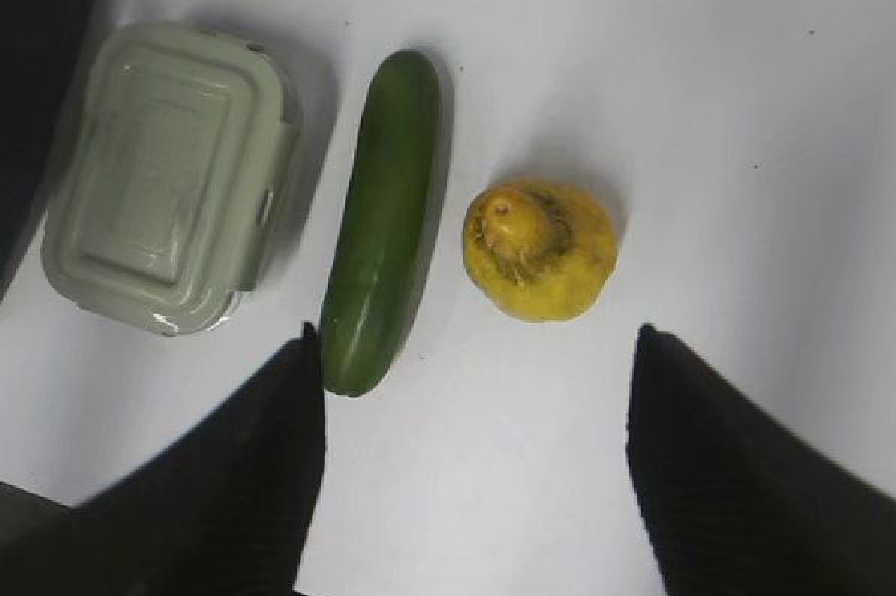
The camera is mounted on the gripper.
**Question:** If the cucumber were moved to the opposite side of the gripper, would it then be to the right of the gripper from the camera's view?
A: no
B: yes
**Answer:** B: yes

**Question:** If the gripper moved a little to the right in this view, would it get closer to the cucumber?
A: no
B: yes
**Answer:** A: no

